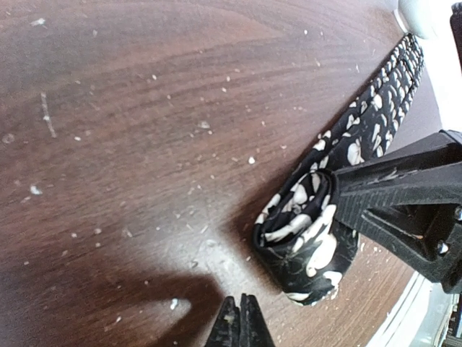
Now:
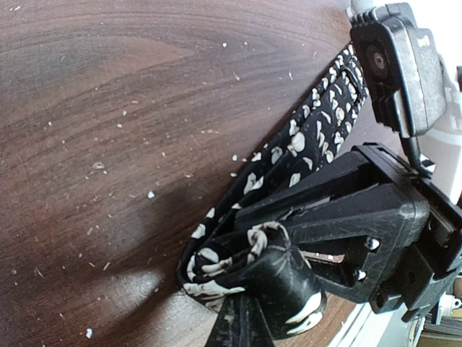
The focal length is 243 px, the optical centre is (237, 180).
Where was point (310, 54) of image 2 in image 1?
[370, 51]
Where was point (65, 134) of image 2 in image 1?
[170, 89]
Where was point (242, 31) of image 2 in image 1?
[317, 22]
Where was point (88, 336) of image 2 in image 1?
[172, 307]
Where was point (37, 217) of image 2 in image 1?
[134, 171]
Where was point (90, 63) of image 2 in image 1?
[193, 28]
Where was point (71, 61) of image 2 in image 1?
[174, 23]
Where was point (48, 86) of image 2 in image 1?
[151, 41]
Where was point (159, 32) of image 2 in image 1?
[252, 11]
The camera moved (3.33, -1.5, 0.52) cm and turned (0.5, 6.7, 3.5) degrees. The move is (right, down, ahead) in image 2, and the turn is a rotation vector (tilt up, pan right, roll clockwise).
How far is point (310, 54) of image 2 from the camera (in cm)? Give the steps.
In image 1: (370, 51)
Lens distortion: too large to triangulate
Depth ≈ 21.5 cm
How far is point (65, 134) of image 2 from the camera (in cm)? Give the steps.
In image 1: (170, 89)
Lens distortion: too large to triangulate
Depth ≈ 8.5 cm
